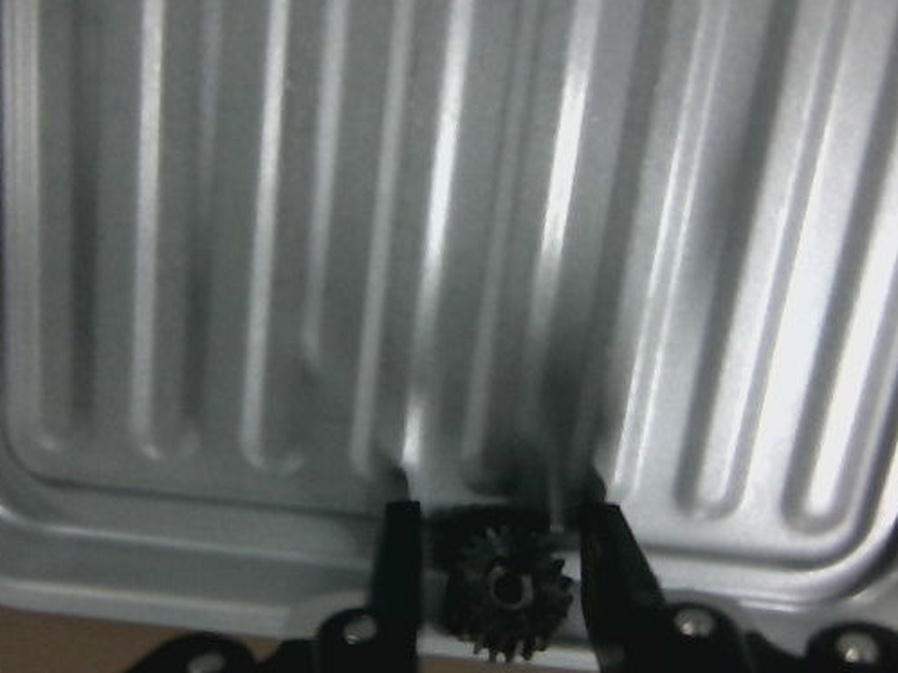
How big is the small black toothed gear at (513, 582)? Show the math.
Physical size ≈ 2.2 cm
Endpoints: (480, 649), (538, 533)
Size in the image = √((538 − 480)² + (649 − 533)²) = 130 px
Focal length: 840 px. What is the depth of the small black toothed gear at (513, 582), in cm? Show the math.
Distance = focal length × physical size / size in the image = 840 × 2.2 / 130 = 14.2 cm
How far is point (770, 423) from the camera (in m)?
0.15
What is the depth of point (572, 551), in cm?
16.1
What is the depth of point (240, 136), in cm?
14.3
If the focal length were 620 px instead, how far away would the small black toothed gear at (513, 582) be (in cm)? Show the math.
Distance = focal length × physical size / size in the image = 620 × 2.2 / 130 = 10.5 cm
